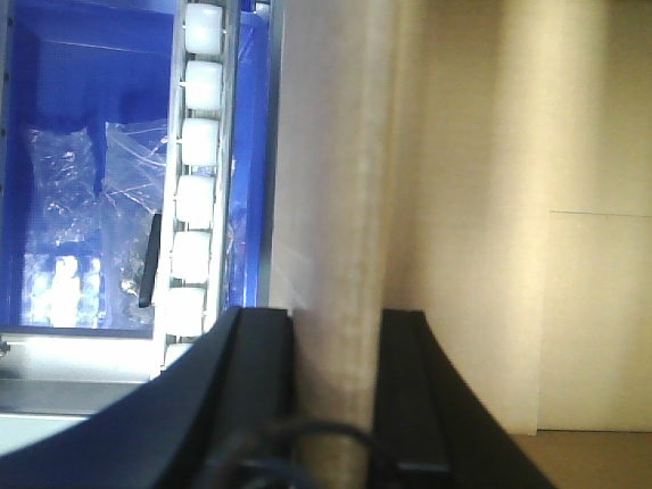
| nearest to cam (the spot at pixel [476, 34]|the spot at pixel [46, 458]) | The spot at pixel [46, 458]. |
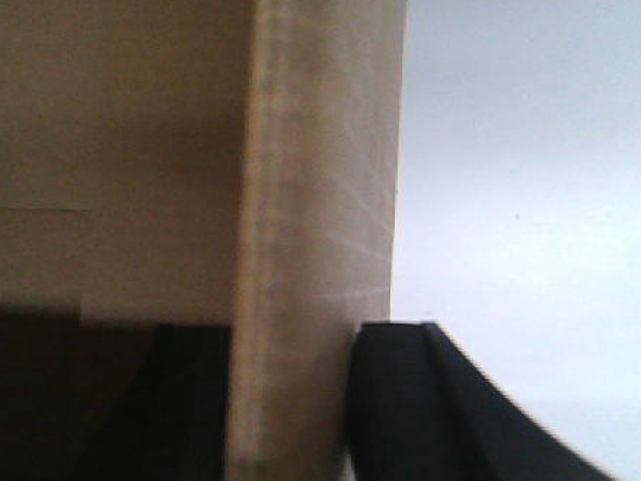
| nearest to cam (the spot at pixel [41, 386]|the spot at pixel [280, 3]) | The spot at pixel [280, 3]. |
